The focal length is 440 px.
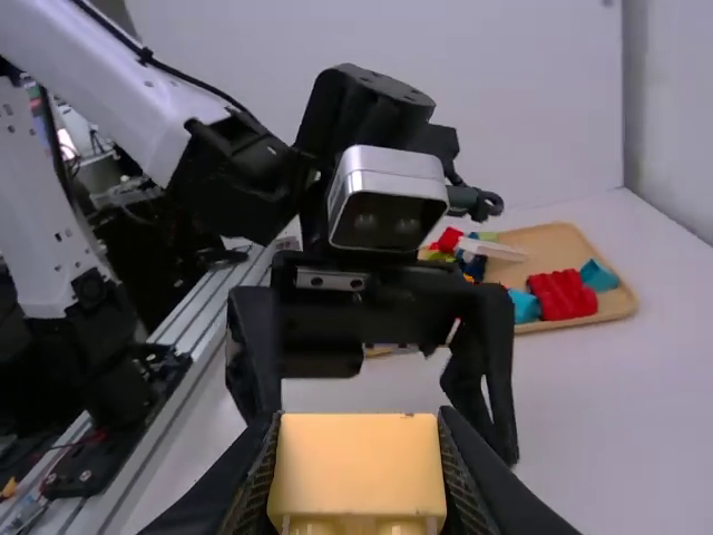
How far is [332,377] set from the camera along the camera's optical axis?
23.2cm

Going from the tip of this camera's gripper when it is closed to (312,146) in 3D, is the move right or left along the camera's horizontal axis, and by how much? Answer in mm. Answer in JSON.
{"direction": "left", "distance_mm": 27}

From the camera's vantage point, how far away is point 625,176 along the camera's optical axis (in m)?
0.76

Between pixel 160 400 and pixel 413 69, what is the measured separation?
612 millimetres

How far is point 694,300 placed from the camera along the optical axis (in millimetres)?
473

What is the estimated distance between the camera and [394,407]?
450 mm

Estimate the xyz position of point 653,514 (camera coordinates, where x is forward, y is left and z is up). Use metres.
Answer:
(0.297, -0.203, -0.166)

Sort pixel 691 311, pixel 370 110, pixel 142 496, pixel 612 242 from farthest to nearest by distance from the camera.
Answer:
pixel 612 242 → pixel 691 311 → pixel 142 496 → pixel 370 110

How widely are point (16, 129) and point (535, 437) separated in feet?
1.62

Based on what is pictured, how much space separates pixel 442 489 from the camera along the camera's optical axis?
80 mm

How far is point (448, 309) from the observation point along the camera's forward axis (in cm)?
21.8

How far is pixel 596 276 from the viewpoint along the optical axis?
0.52 metres

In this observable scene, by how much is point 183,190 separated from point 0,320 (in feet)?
2.28

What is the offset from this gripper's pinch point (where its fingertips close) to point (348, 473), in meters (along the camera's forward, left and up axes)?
(-0.013, 0.003, -0.003)

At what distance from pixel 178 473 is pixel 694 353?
1.708 feet

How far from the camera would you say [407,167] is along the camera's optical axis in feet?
0.56

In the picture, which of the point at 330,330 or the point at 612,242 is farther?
the point at 612,242

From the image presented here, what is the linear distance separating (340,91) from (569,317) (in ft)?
1.24

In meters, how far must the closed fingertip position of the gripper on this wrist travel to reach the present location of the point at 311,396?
0.42

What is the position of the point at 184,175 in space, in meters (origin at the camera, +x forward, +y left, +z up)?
(0.267, 0.106, 0.060)

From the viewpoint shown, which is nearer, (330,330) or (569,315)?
(330,330)

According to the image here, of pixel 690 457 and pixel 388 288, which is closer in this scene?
pixel 388 288

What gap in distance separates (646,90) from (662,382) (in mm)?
509

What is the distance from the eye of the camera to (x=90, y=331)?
1.326ft

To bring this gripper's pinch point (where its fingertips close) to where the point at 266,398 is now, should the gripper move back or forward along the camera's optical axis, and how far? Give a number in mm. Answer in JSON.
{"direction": "forward", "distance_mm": 67}

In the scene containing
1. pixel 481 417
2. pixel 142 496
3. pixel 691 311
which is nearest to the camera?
pixel 481 417

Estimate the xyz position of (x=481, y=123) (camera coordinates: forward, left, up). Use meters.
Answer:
(0.742, -0.211, 0.255)
